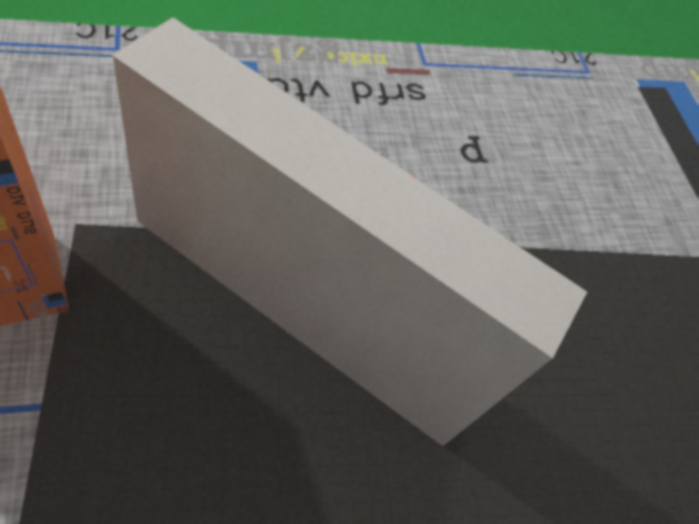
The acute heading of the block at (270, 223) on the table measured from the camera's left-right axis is 34 deg.
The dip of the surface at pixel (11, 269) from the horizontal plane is 90 deg.
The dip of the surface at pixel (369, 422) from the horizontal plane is 0 deg.
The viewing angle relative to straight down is 33 deg.
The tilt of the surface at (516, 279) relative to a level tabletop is 0 deg.
